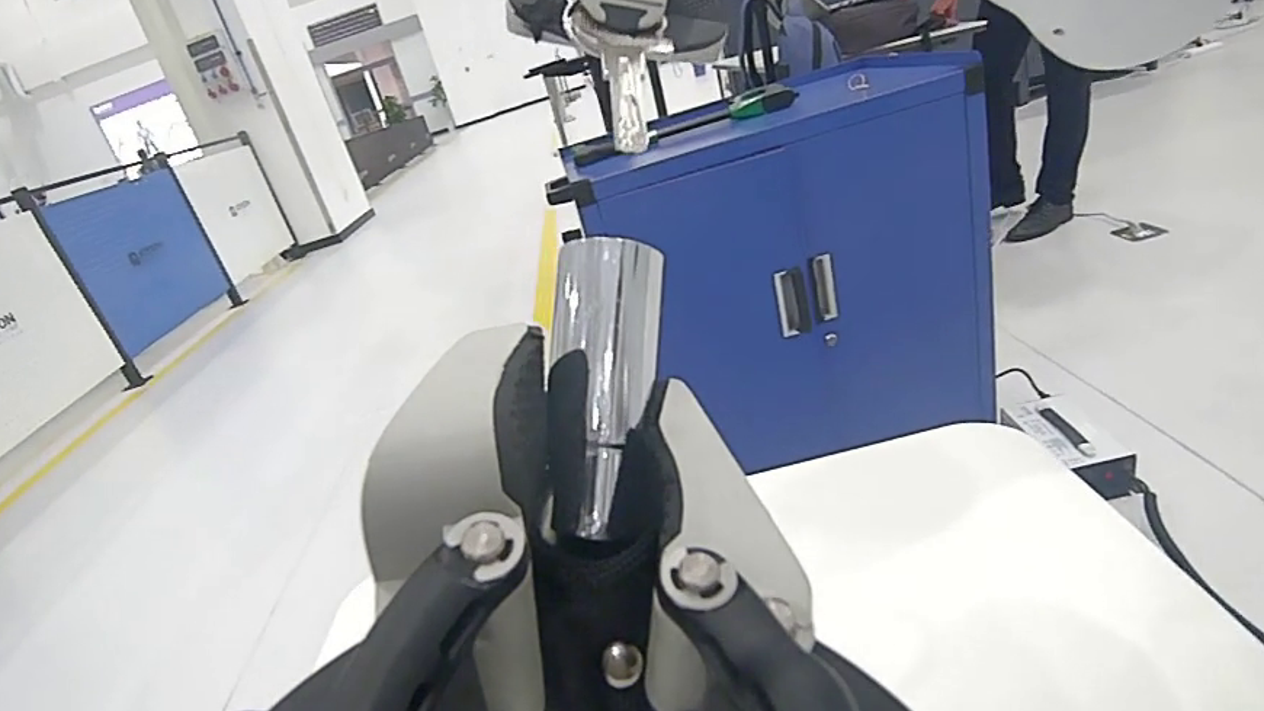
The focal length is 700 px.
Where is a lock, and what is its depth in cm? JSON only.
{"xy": [605, 348], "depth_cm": 11.7}
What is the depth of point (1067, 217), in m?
2.485
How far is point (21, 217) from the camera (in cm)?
345.5
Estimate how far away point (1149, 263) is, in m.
2.067
